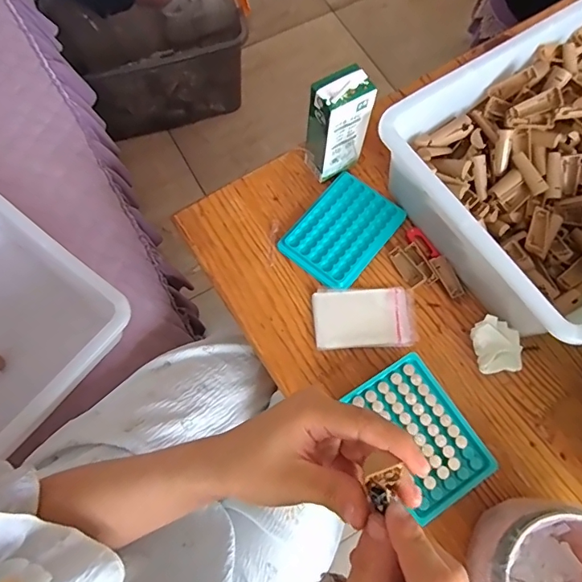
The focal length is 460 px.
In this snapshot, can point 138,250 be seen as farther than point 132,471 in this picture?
Yes

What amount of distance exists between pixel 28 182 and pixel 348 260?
46.1cm

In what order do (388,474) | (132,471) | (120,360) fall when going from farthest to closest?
(120,360), (132,471), (388,474)

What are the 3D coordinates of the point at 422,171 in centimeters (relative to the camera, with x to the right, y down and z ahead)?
(13.2, -12.0, 46.8)

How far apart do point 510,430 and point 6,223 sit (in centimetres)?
61.1

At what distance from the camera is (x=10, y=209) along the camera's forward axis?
550 millimetres

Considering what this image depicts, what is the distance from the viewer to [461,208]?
1.464 ft

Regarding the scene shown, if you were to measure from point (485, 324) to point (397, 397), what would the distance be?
0.409 feet

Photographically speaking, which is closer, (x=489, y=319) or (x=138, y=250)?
(x=489, y=319)

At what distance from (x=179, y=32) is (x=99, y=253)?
36.39 inches

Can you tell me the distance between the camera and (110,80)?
3.585ft

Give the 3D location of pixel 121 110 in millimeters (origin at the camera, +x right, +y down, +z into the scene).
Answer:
(-415, -442, 1140)

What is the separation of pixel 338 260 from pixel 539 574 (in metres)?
0.355

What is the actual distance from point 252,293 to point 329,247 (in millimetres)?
101

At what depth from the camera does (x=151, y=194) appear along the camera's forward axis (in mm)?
1154

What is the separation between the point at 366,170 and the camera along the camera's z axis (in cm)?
58.2

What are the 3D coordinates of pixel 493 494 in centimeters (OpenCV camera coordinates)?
(19.9, 20.0, 45.7)

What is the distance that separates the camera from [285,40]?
1.335 meters

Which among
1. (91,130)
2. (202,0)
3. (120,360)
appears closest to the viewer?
(120,360)

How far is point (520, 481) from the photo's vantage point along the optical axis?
1.509 ft

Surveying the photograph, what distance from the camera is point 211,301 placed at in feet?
3.552

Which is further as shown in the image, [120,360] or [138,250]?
[138,250]

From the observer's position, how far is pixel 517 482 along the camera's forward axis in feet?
1.509
